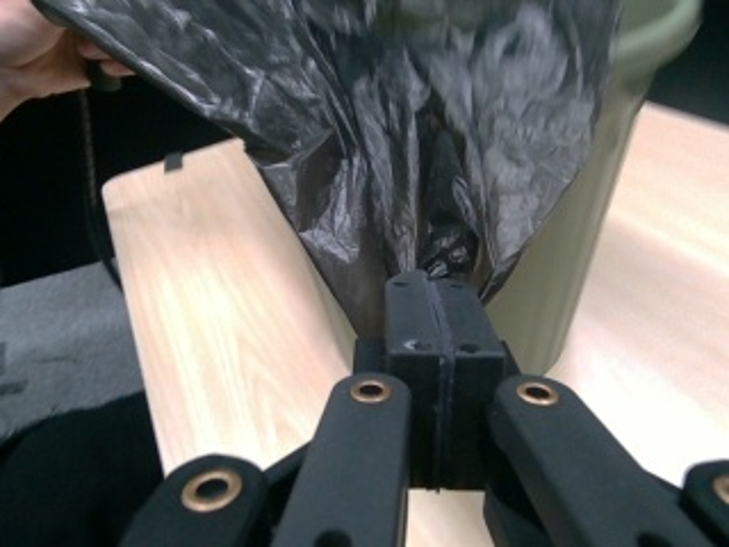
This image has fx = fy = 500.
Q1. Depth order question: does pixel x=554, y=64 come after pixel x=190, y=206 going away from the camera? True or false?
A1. false

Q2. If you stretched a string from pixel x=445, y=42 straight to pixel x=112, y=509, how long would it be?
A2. 15.2 inches

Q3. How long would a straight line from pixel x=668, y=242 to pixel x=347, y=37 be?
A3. 13.6 inches

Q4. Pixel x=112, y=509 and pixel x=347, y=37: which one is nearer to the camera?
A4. pixel x=347, y=37

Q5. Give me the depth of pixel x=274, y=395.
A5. 12.5 inches

